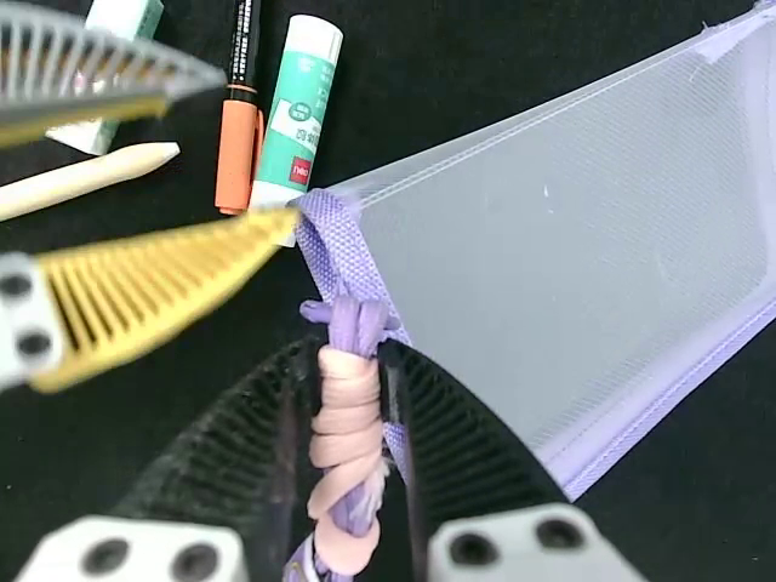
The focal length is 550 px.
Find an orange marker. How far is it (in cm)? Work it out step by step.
Location: (240, 115)
Opposite edges: (223, 105), (257, 108)
Apparent size = √((257 - 223)² + (108 - 105)²) = 34 px
True size ≈ 1.2 cm
Distance = focal length × true size / apparent size = 550 × 1.2 / 34 = 19.4 cm
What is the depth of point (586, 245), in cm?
22.5
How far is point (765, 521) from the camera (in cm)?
26.1
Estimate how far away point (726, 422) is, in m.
0.252
